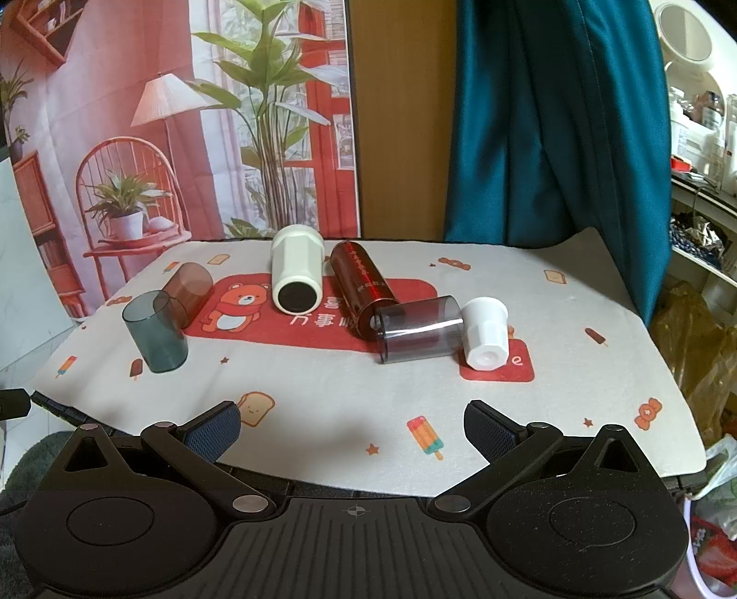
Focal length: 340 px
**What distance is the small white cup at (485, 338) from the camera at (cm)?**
Approximately 34.9 centimeters.

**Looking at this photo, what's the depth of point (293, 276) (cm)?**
Approximately 44.2 centimeters.

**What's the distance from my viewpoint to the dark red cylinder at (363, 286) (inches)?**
Approximately 16.8 inches.

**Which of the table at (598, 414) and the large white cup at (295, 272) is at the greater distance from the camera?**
The large white cup.

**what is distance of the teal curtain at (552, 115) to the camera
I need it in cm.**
Approximately 38.7 centimeters.

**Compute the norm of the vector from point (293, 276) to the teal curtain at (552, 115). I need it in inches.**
Approximately 18.1 inches.

